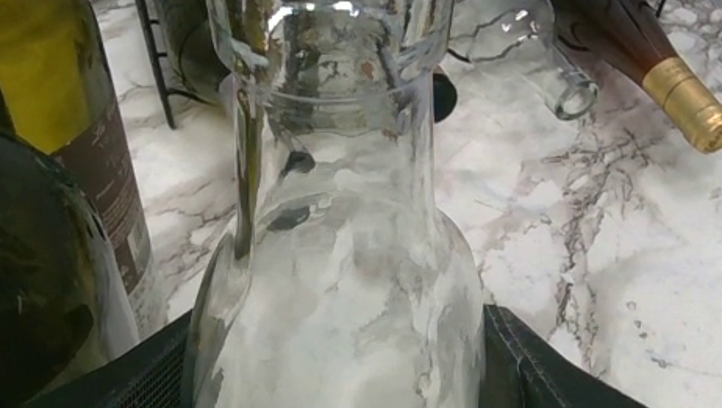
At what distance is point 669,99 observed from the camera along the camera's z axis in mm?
429

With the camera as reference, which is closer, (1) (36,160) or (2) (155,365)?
(2) (155,365)

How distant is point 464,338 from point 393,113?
42mm

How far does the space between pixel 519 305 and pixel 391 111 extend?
0.293 m

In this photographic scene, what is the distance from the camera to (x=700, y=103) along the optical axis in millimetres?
416

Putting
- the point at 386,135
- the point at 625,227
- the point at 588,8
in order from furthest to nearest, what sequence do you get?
the point at 588,8 > the point at 625,227 > the point at 386,135

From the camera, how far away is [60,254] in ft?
0.426

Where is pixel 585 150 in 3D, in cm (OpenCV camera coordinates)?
(15.1, -3.5, 45.4)

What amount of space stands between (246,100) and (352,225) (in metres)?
0.023

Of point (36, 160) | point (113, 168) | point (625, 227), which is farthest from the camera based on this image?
point (625, 227)

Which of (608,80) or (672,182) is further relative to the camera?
(608,80)

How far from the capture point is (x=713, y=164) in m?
0.457

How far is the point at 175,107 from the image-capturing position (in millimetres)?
451

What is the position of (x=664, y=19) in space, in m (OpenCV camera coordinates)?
(0.260, -0.157, 0.579)

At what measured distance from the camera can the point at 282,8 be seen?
80 mm

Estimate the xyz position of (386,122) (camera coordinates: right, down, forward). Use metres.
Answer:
(0.004, -0.011, 0.091)

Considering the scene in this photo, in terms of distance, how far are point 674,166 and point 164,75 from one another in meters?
0.350

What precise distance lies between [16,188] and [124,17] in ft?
1.408

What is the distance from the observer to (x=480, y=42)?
495 mm

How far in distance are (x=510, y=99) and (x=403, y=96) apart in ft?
1.357

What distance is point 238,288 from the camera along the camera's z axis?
10.3cm

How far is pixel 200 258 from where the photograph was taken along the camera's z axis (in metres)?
0.370

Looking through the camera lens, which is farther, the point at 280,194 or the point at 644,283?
the point at 644,283
